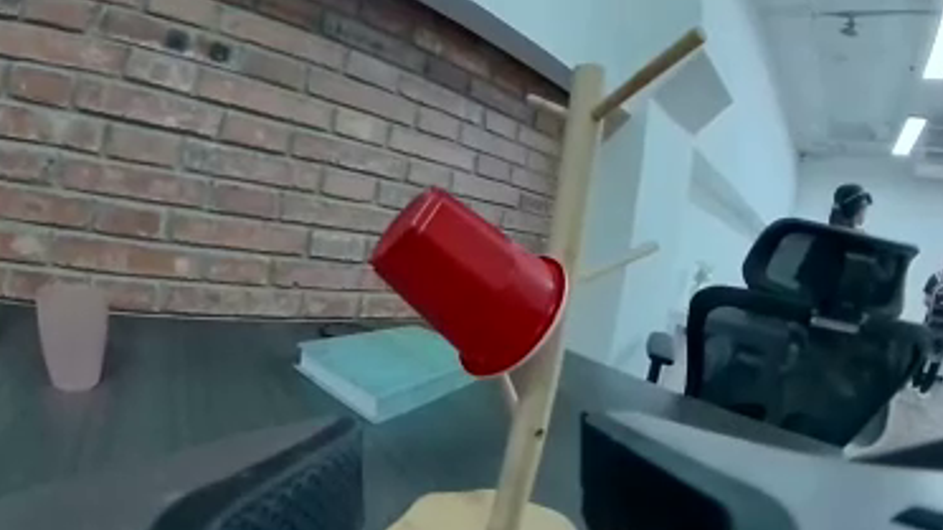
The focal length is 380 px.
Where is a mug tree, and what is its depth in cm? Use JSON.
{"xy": [541, 338], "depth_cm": 16.8}
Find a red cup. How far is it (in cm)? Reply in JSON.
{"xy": [470, 277], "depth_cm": 16.3}
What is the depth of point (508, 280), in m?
0.167
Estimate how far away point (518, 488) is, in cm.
20.9
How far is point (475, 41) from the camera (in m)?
0.878
